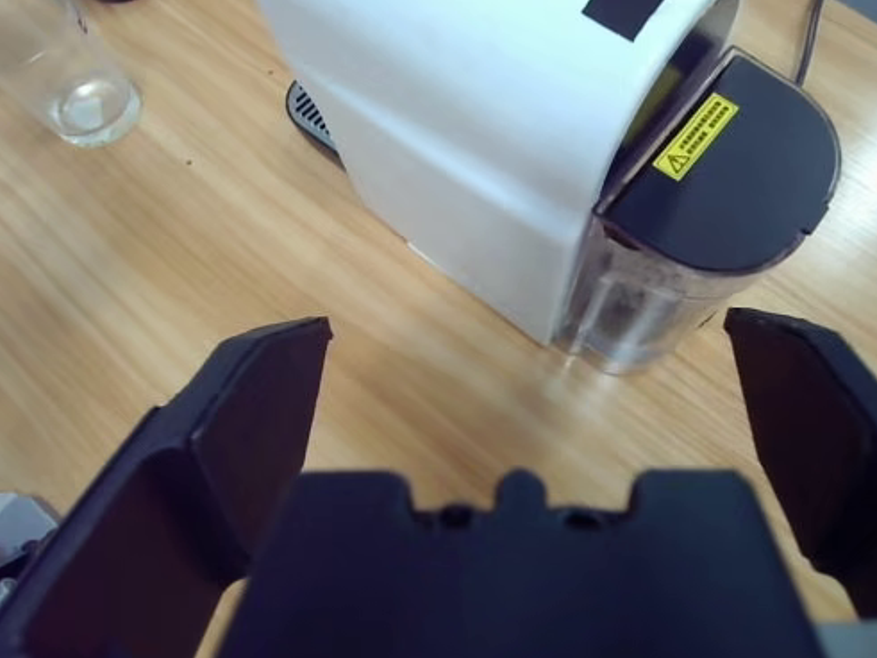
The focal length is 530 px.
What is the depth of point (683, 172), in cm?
20.7
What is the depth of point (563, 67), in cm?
17.3
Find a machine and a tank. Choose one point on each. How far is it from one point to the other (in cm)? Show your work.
Machine: at (468, 90), depth: about 19.8 cm
Tank: at (701, 195), depth: about 20.4 cm
Gap across the image: about 9.6 cm
Depth gap = 20.4 - 19.8 = 0.6 cm
Total distance = sqrt(gap across the image^2 + depth gap^2) = sqrt(9.6^2 + 0.6^2) = 9.6 cm
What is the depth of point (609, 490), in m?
0.335
